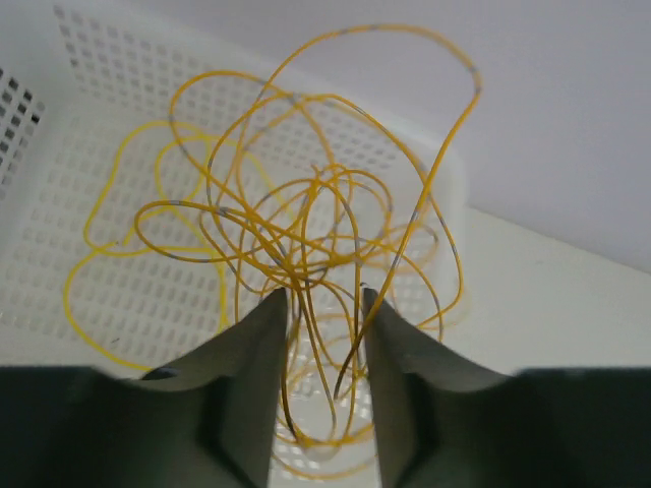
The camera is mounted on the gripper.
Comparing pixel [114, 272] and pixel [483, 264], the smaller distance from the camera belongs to pixel [114, 272].
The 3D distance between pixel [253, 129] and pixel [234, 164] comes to 3.9cm.
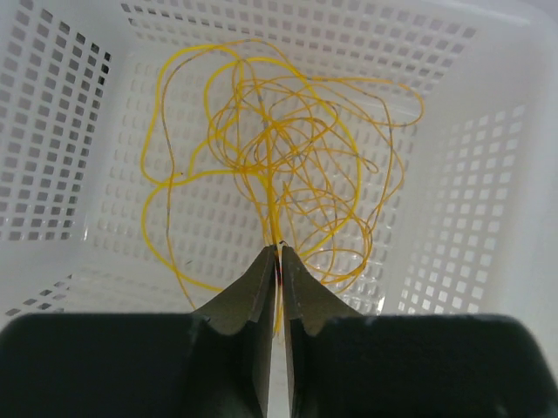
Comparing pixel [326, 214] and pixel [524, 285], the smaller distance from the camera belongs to pixel [524, 285].
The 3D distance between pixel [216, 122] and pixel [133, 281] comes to 15.6cm.
